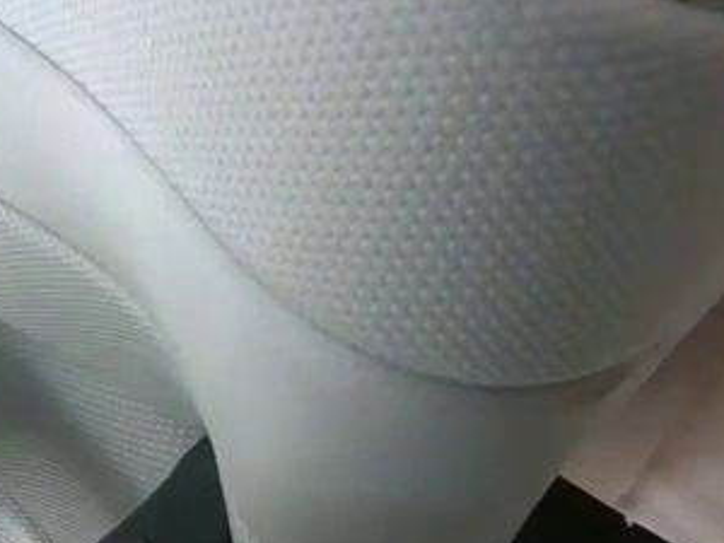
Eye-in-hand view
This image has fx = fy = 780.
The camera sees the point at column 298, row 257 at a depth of 6.3 centimeters.
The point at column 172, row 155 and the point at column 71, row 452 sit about 7.6 centimeters from each other.
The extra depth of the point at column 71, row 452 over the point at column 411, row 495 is 5.6 centimeters.
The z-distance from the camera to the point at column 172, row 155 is 6.8 centimeters.
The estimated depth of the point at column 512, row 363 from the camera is 6.2 centimeters.
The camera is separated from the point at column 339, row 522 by 7.0 centimeters.
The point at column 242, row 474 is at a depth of 7.5 centimeters.
